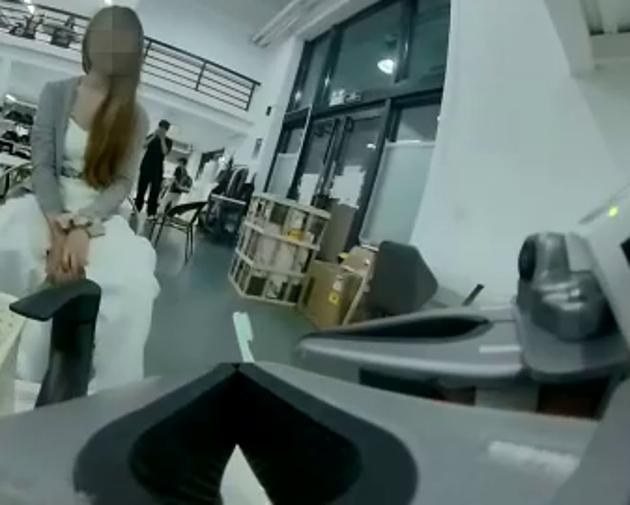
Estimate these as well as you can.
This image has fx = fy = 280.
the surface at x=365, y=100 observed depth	339 centimetres
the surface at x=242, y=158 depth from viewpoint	528 centimetres
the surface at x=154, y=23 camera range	369 centimetres
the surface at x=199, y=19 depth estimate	411 centimetres
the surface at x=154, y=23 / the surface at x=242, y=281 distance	526 centimetres
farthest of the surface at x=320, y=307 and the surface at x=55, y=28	the surface at x=55, y=28
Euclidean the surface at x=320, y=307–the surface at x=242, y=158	406 centimetres
